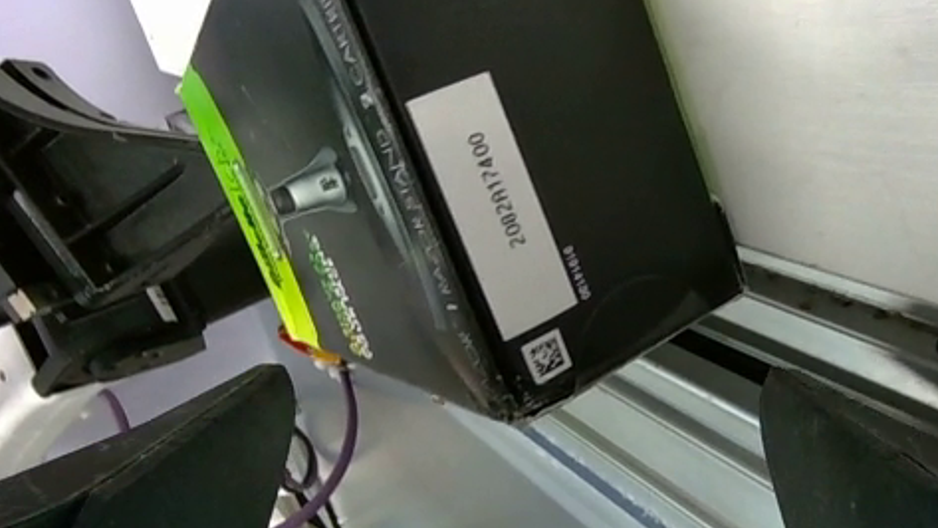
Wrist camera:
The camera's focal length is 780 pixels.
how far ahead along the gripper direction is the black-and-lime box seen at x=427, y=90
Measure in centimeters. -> 2.2 centimeters
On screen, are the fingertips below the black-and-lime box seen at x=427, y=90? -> yes
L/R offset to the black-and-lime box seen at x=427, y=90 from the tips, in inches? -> left 0.5 inches
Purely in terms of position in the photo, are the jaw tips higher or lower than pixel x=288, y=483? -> higher
